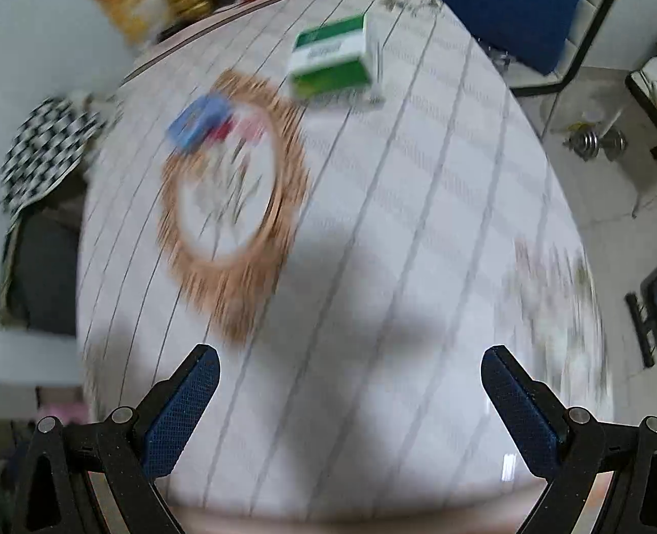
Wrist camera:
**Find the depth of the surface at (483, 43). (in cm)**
54.7 cm

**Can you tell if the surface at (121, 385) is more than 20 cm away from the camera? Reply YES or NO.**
YES

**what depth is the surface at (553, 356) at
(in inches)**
8.3 in

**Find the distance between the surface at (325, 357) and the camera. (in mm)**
263 mm

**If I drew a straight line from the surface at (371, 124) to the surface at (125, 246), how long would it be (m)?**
0.341 m

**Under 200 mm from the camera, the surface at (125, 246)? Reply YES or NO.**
NO

